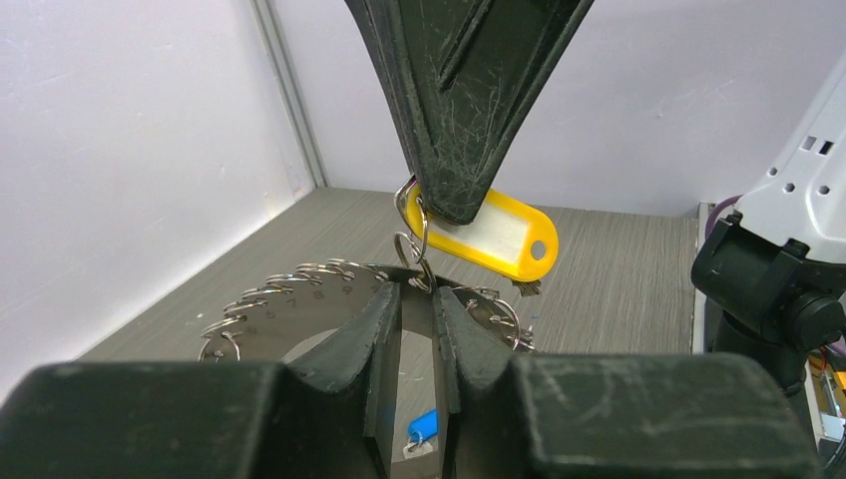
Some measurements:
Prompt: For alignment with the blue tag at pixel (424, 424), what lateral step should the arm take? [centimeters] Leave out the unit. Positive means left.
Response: -0.4

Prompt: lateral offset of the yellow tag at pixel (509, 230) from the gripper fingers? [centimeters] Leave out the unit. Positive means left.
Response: -2.7

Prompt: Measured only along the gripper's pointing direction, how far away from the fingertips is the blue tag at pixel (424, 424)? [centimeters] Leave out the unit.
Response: 4.3

